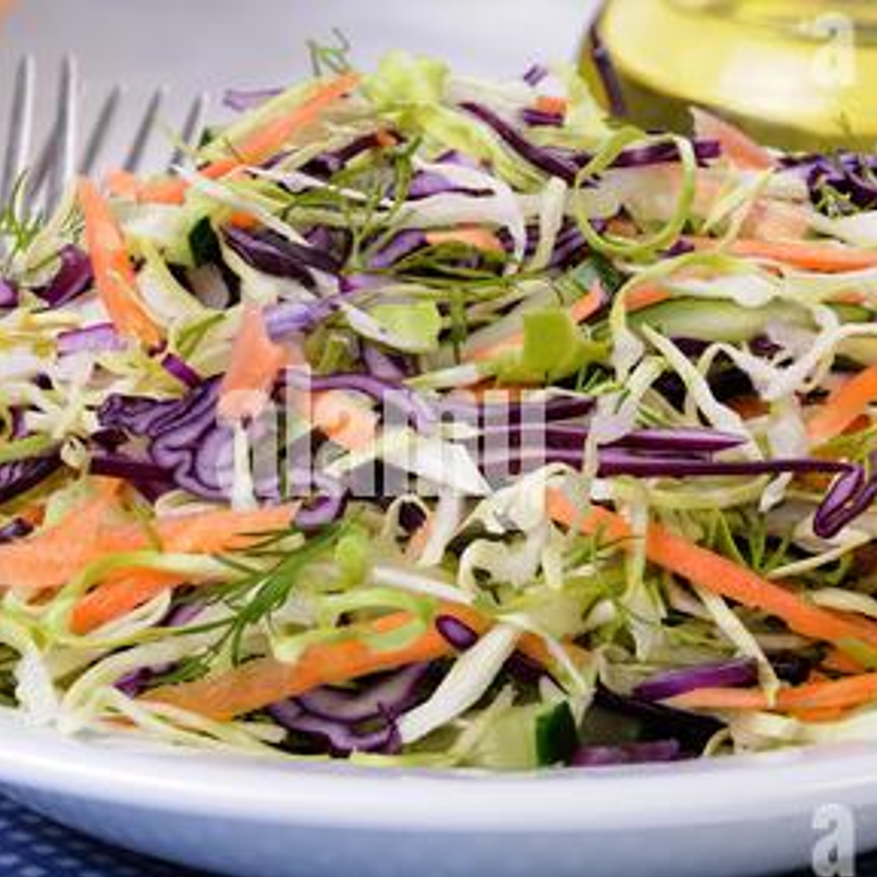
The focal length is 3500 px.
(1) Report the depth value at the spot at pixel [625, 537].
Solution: That's 56.0cm.
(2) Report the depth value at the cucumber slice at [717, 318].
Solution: That's 59.6cm.
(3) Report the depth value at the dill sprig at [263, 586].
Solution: That's 55.3cm.
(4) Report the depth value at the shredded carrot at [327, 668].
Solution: That's 54.7cm.
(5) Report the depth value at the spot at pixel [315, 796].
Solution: That's 50.5cm.
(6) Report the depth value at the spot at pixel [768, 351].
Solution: That's 59.6cm.
